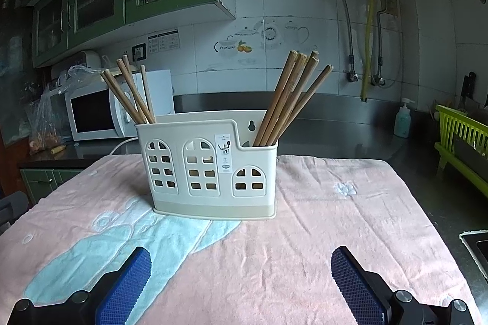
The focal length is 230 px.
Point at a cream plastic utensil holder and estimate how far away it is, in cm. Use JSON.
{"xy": [201, 175], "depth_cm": 30.8}
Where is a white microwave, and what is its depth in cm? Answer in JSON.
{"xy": [96, 114], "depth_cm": 80.5}
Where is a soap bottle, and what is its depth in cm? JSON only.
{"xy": [402, 119], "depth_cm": 74.4}
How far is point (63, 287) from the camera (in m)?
0.209
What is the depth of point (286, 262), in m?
0.252
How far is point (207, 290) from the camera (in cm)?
22.5
